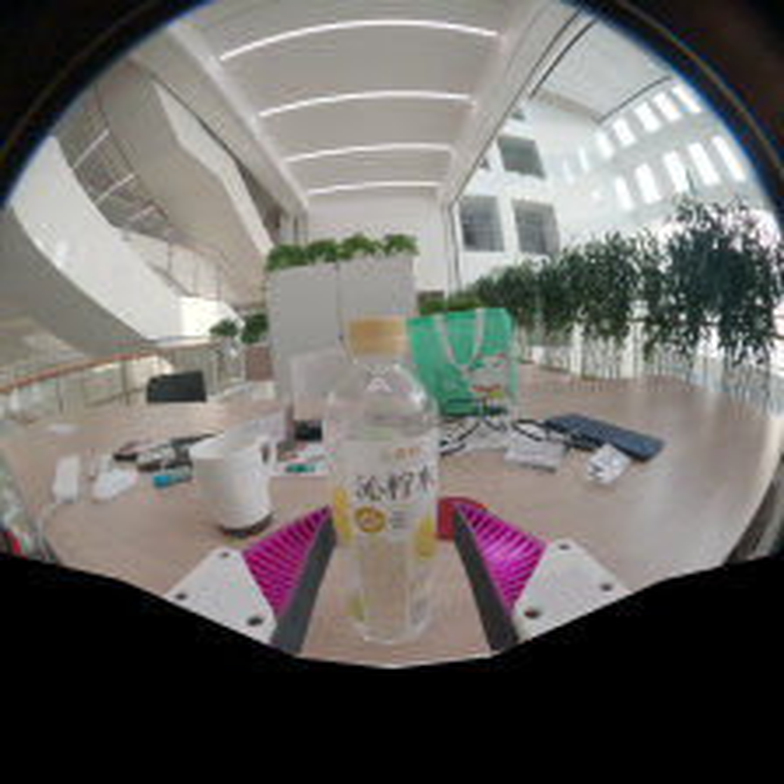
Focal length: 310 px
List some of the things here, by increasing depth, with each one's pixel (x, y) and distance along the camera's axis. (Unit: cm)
1. white mug: [229, 474], 28.1 cm
2. clear plastic packet: [607, 463], 36.3 cm
3. dark blue keyboard: [638, 446], 39.6 cm
4. green gift bag: [460, 358], 70.5 cm
5. black chair: [173, 386], 145.8 cm
6. green potted plant: [610, 274], 210.8 cm
7. green potted plant: [281, 257], 295.7 cm
8. green potted plant: [323, 250], 296.7 cm
9. green potted plant: [358, 246], 297.5 cm
10. white cabinet: [309, 309], 298.8 cm
11. green potted plant: [397, 246], 299.2 cm
12. green potted plant: [558, 278], 299.7 cm
13. green potted plant: [257, 327], 320.6 cm
14. green potted plant: [229, 358], 327.4 cm

